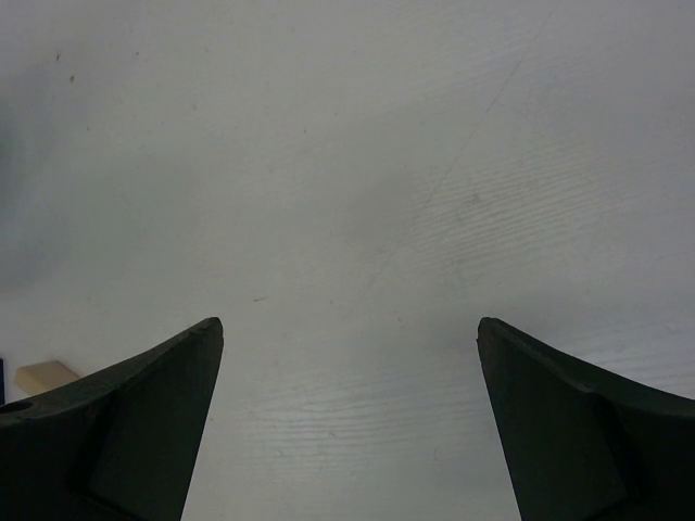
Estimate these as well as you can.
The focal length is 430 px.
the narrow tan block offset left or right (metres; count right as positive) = -0.236
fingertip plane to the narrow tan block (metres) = 0.055
